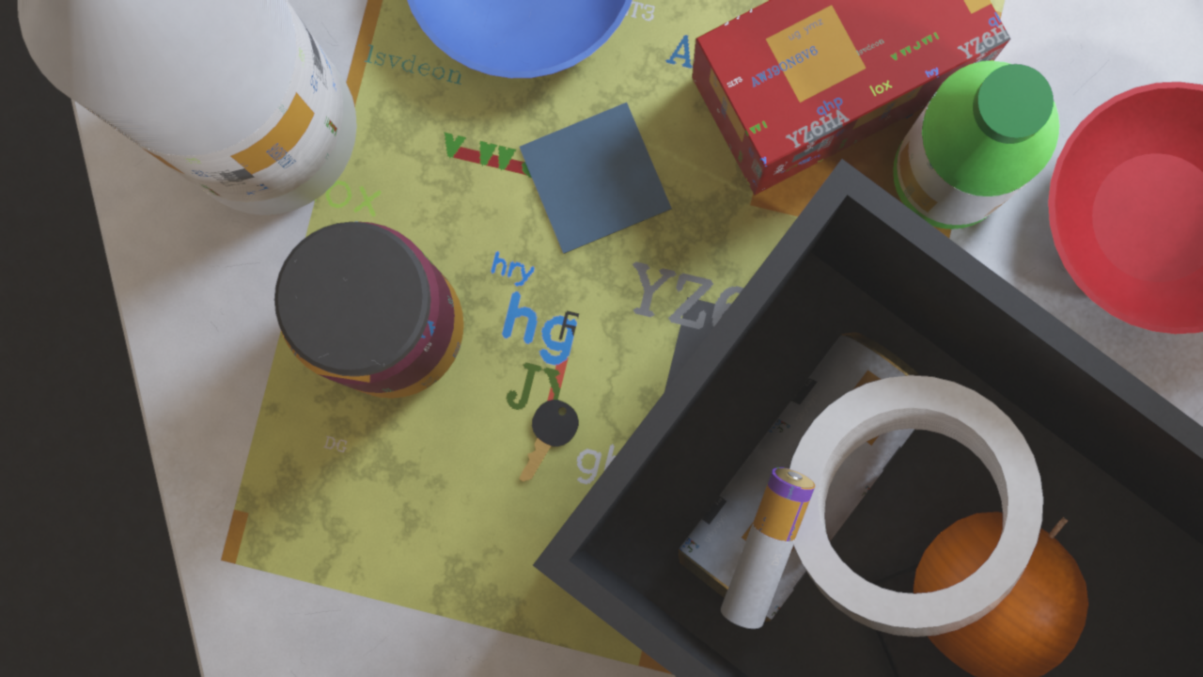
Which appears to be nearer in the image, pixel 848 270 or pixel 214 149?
pixel 214 149

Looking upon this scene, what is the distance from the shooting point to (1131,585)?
877mm

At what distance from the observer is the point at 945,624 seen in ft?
2.435

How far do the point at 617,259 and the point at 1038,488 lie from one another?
0.249 meters

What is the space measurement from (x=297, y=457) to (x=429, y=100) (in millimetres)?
185

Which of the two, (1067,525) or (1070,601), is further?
(1067,525)

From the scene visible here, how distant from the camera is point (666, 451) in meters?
0.888

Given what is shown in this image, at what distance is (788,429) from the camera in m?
0.844

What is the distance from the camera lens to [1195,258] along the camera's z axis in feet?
2.916

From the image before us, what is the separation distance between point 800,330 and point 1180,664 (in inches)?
9.35

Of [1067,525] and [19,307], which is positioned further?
[19,307]

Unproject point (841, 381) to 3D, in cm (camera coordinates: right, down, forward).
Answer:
(10.9, 1.9, 84.0)

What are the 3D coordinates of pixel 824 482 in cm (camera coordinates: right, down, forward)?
(9.4, 6.1, 78.0)

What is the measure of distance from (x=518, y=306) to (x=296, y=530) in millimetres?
152

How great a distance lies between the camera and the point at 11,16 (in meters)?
1.653

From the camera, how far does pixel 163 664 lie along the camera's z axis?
1.599 m

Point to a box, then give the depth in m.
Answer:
[832, 73], 0.826 m

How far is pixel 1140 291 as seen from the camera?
883 millimetres
